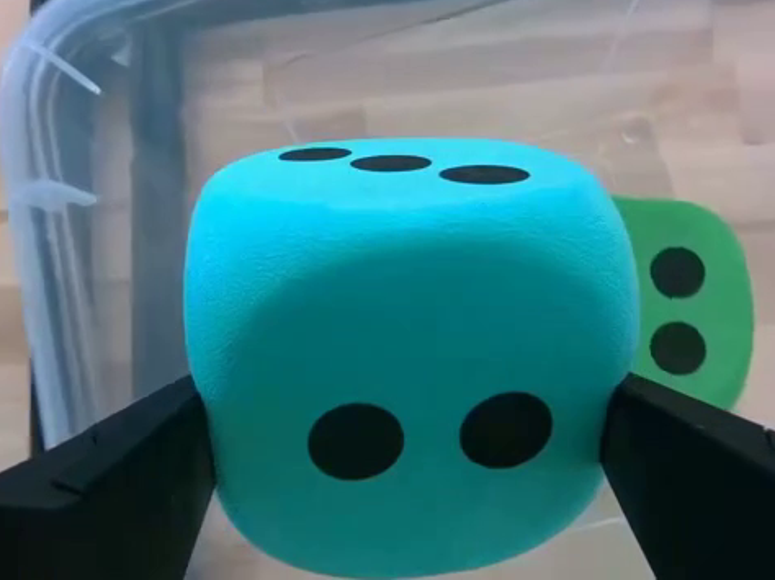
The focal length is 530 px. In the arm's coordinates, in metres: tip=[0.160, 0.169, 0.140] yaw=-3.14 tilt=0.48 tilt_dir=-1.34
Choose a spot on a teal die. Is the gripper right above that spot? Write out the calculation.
Teal die: at (407, 352)
Going straight down, the gripper lands at: (411, 382)
Offset right in the image ≈ 0.000 m
Offset up in the image ≈ 0.007 m
Image right, in the arm's axes = (cos(yaw), sin(yaw)) = (cos(-3.14), sin(-3.14)) = (-1.000, -0.002)
Image up, in the arm's axes = (-sin(yaw), cos(yaw)) = (0.002, -1.000)
Move = offset right × image right + offset up × image up = 0.000 × (-1.000, -0.002) + 0.007 × (0.002, -1.000) = (0.000, -0.007) m
Goal = tip + move = (0.160, 0.169) + (0.000, -0.007) = (0.160, 0.162) m
Length of the move = √(0.000² + (-0.007)²) = 0.007 m
Lined up (within 0.02 m)? 0.007 < 0.02, so yes
